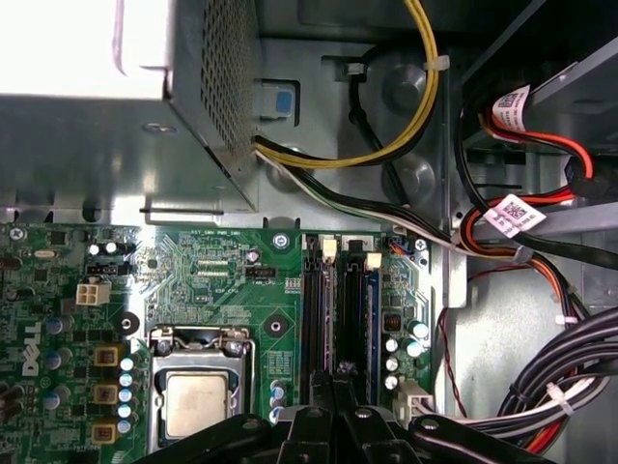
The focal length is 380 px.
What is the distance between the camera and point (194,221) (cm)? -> Its depth is about 20.2 cm.
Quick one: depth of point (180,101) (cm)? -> Maybe 6.3 cm.
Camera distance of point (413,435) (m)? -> Somewhere near 0.094 m.
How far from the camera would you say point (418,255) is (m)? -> I'd say 0.202 m.
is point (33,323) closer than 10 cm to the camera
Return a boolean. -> false
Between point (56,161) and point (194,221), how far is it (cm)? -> Roughly 10.4 cm in a straight line.
